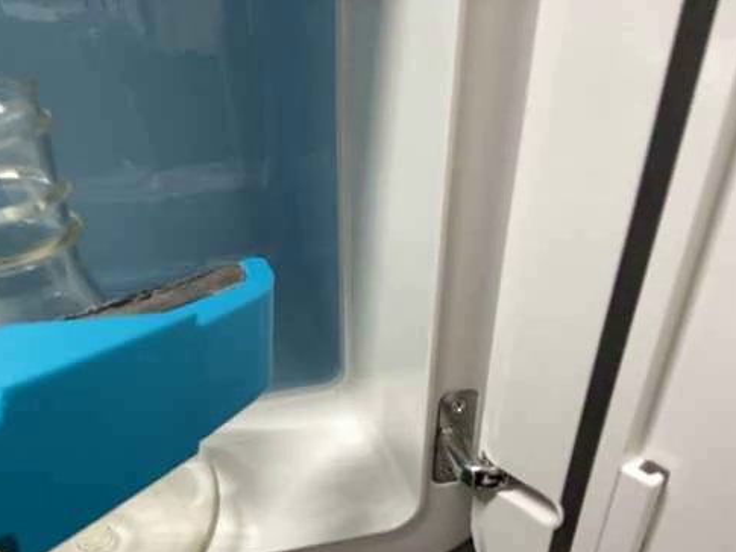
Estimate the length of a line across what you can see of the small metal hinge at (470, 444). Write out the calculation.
True size ≈ 2.8 cm
Endpoints: (470, 390), (470, 487)
Apparent size = 487 − 390 = 97 px
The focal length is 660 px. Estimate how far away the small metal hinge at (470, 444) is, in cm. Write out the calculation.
Depth = focal length × true size / apparent size = 660 × 2.8 / 97 = 19.1 cm
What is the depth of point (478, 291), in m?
0.169
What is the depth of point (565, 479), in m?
0.166
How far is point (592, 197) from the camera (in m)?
0.134
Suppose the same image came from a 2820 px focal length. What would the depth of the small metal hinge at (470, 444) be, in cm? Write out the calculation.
Depth = focal length × true size / apparent size = 2820 × 2.8 / 97 = 81.4 cm
